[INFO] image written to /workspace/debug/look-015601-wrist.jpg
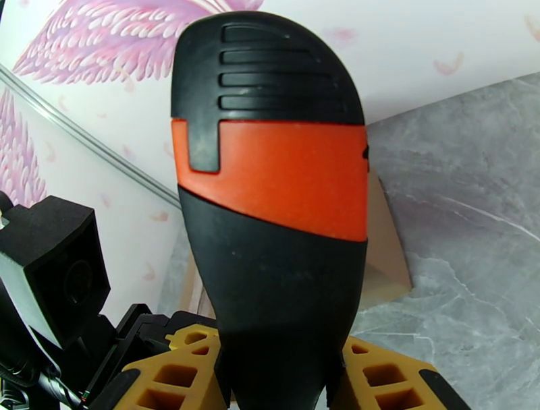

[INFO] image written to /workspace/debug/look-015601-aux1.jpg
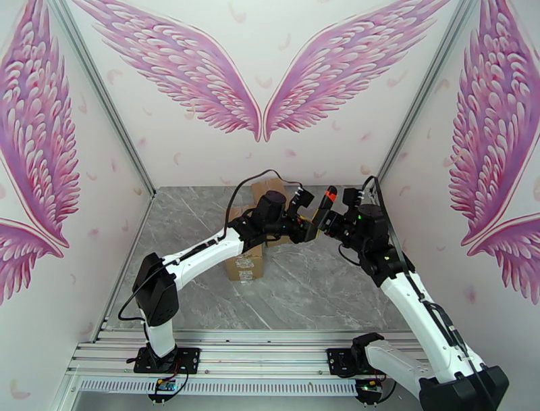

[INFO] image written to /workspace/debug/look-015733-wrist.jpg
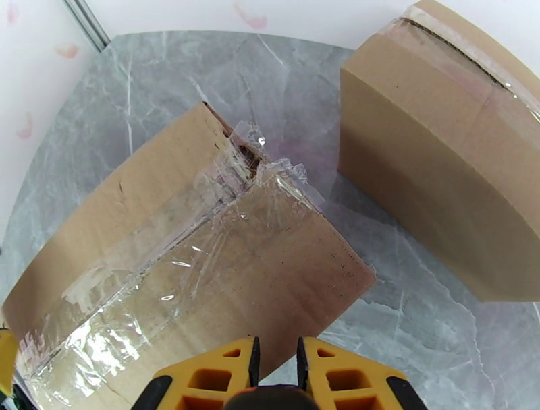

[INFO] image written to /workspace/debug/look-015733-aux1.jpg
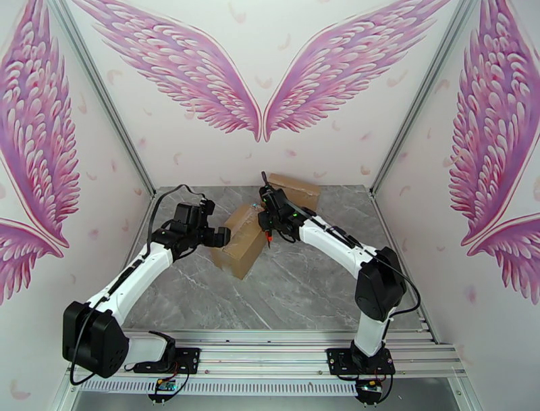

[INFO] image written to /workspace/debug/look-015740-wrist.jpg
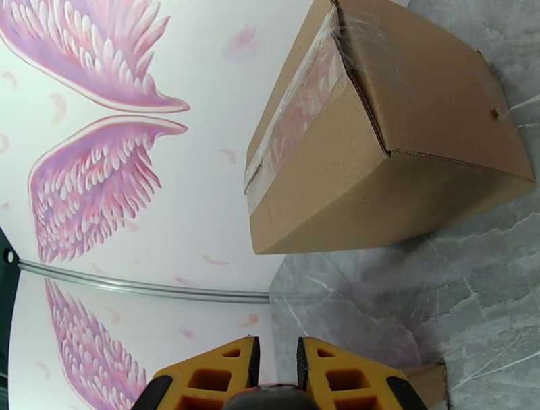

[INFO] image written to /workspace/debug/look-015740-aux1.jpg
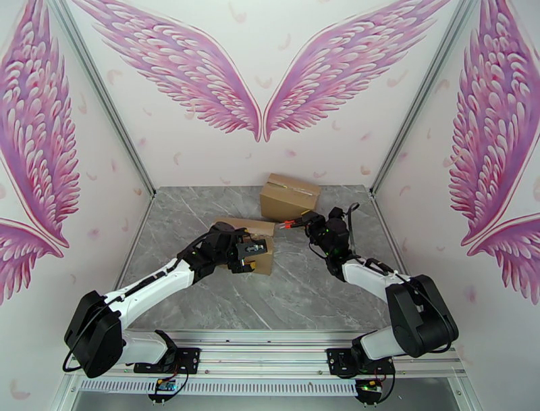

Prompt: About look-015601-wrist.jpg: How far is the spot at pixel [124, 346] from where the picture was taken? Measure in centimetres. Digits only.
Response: 11.5

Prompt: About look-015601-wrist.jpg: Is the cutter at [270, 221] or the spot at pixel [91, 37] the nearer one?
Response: cutter at [270, 221]

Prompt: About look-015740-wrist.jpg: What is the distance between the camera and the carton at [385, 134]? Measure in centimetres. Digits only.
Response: 9.6

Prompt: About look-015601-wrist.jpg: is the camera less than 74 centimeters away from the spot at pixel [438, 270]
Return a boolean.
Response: True

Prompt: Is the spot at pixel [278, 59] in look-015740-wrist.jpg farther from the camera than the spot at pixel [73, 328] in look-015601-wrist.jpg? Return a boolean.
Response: True

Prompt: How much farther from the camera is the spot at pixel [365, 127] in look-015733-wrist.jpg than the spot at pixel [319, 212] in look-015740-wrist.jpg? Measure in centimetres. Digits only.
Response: 3.3

